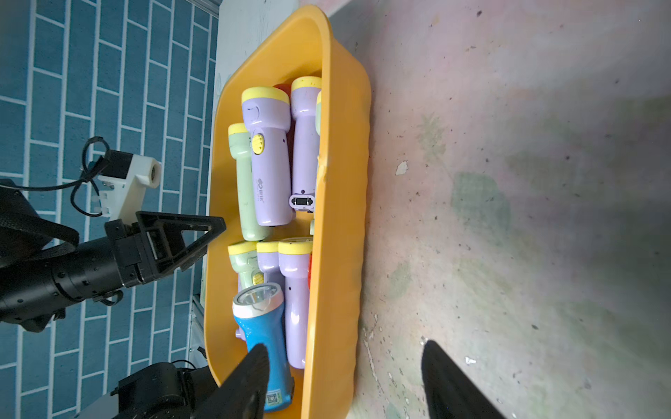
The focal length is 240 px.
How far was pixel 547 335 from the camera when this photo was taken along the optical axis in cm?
13.0

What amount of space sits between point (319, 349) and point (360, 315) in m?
0.068

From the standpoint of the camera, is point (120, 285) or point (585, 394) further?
point (120, 285)

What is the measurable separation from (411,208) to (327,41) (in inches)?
5.05

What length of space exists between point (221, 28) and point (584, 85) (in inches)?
28.11

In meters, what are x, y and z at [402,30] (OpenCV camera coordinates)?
(0.055, -0.150, 0.203)

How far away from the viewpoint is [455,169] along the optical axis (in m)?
0.168

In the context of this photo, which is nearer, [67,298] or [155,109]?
[67,298]

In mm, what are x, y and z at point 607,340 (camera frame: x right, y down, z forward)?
(131, 56, 114)

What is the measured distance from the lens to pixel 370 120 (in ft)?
0.739

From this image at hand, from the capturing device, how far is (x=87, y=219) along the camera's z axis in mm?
507

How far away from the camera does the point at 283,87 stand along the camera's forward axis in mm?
267

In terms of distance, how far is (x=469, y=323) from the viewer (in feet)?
0.517

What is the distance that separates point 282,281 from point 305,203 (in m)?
0.080

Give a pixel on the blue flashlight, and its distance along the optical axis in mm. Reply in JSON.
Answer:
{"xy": [263, 334], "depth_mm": 219}

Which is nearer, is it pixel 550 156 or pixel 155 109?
pixel 550 156

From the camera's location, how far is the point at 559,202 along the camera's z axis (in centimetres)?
12.8

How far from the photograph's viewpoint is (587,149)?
0.122 m
